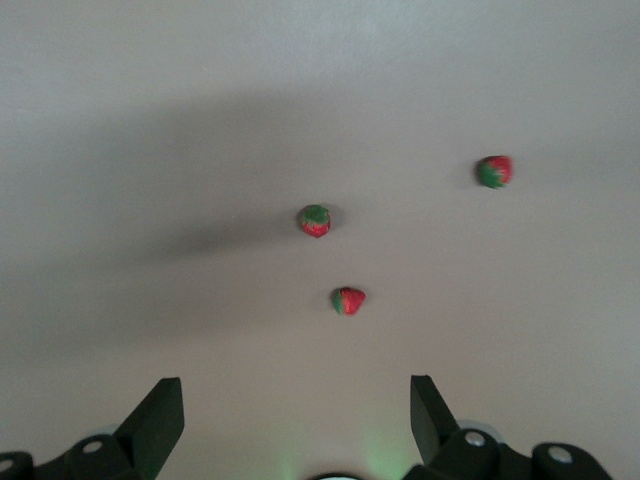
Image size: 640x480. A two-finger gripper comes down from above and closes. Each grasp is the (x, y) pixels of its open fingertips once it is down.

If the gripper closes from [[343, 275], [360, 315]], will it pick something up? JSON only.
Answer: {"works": true}

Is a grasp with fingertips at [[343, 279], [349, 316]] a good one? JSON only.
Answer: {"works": true}

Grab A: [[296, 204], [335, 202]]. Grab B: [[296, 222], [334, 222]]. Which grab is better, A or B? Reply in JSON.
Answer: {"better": "B", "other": "slips"}

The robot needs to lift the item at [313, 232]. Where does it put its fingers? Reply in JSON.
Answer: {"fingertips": [[292, 221], [339, 219]]}

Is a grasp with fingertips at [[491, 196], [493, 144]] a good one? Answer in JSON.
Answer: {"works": true}

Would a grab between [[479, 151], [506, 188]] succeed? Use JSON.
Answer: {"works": true}

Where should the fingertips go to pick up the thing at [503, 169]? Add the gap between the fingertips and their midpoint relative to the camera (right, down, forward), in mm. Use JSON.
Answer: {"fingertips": [[471, 165], [513, 175]], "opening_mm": 48, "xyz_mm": [177, -74, 401]}

